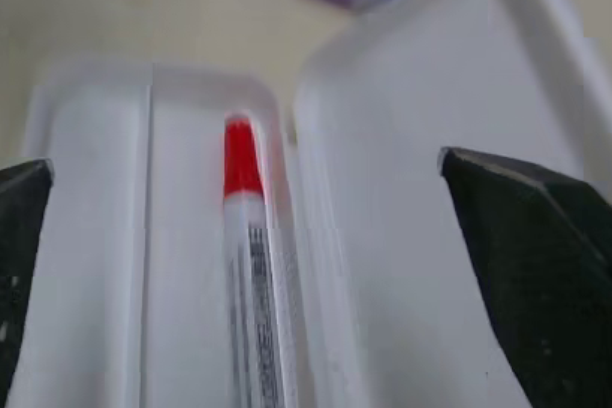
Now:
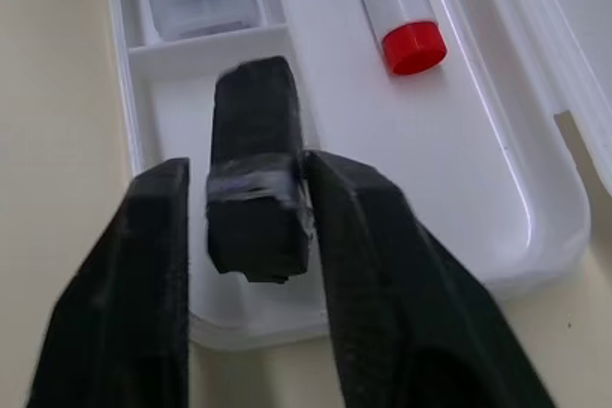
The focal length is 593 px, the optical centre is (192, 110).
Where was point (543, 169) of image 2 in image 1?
out of view
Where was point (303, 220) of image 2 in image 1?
on the gripper
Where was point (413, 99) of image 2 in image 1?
out of view
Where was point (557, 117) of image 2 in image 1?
out of view
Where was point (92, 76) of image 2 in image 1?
out of view
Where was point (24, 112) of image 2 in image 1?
out of view
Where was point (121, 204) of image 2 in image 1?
on the gripper
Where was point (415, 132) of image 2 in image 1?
out of view
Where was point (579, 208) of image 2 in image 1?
out of view
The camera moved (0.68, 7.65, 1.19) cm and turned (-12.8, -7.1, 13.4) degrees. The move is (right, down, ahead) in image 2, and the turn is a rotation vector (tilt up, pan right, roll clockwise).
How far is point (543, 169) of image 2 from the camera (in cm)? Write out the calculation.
Same point in image 1: out of view, so can't triangulate
Depth by eye ≈ 12.9 cm
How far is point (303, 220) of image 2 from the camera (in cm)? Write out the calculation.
Same point in image 1: it moves with the camera, so can't triangulate
Depth by eye ≈ 9.4 cm
